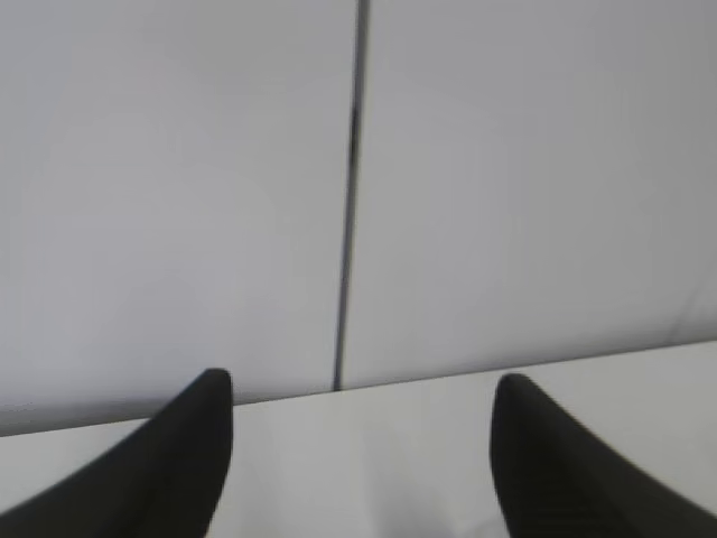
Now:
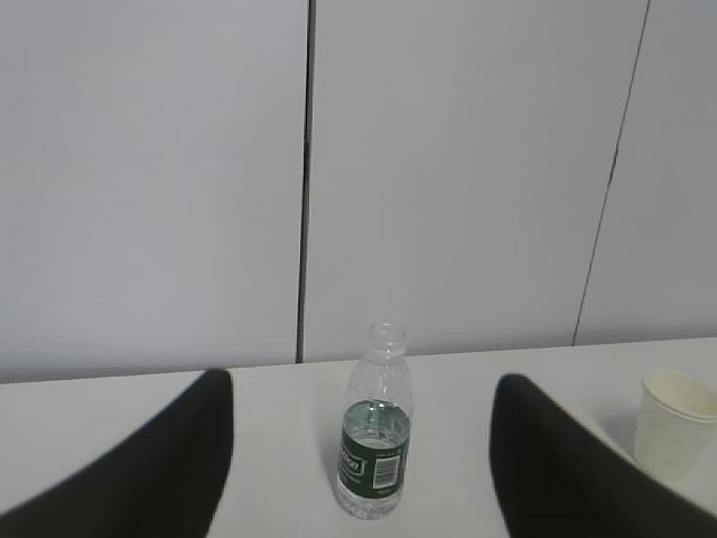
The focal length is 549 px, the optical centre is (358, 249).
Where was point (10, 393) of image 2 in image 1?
out of view
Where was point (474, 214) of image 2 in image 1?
[590, 206]
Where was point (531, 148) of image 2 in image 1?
[693, 113]
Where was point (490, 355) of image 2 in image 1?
[575, 369]
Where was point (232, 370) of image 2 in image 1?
[250, 409]
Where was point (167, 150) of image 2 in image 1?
[136, 143]
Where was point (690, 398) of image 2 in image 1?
out of view
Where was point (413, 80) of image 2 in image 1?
[545, 15]
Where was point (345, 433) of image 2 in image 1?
out of view
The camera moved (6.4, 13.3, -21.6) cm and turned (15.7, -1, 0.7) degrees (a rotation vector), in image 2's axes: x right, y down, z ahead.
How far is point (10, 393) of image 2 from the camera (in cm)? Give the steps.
Same point in image 1: out of view, so can't triangulate
Depth ~ 58.9 cm
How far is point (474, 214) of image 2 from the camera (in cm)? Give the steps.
Same point in image 1: (590, 206)
Lens distortion: small
With the camera's turn undone = (590, 206) rotated by (-15.7, 1, -0.7) degrees = (606, 355)
Parallax in y = 355 - 214 = 141 px
Pixels from centre = 355 - 249 = 106 px
Depth = (focal length * move down - pixels from centre * move ahead) / parallax = (549 * 13.3 - 106 * (-21.6)) / 141 = (7301.7 - (-2289.6)) / 141 = 9591.3 / 141 = 68.0 cm
